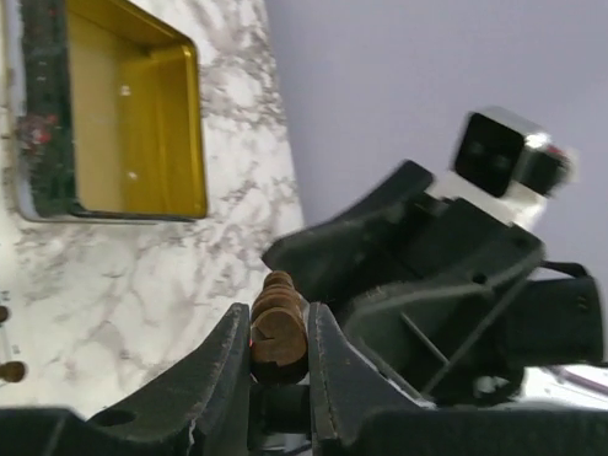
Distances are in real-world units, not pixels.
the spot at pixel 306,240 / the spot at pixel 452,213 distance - 9.8 centimetres
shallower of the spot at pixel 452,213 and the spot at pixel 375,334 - The spot at pixel 375,334
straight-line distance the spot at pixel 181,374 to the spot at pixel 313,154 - 81.4 centimetres
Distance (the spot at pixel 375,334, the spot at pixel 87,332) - 28.0 centimetres
